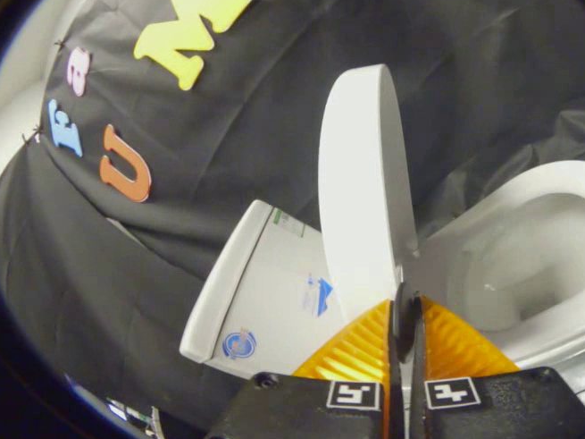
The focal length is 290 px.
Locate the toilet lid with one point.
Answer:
(362, 192)

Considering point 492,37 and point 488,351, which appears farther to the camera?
point 492,37

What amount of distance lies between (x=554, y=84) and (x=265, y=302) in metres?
1.058

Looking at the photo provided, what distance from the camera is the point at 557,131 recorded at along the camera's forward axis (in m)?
0.627

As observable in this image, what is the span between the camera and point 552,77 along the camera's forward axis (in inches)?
20.03

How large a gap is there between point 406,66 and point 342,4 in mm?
309

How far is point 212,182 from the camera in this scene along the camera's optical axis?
43.53 inches

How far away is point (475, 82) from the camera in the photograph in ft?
2.220

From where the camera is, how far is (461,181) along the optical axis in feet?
3.058

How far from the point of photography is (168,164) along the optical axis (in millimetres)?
1081

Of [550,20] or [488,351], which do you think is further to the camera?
[550,20]

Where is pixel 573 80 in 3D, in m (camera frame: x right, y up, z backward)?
(0.809, 0.493, -0.448)

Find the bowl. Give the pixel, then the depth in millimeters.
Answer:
[531,264], 375 millimeters

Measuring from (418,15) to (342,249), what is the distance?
34.44 inches

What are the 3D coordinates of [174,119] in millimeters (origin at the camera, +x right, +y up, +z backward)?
(-474, 381, -944)

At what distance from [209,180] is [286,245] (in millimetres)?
679

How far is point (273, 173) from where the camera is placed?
1040 millimetres

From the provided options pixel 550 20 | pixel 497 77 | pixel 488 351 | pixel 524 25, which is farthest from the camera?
pixel 497 77

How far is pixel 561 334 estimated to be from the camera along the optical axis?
184 millimetres
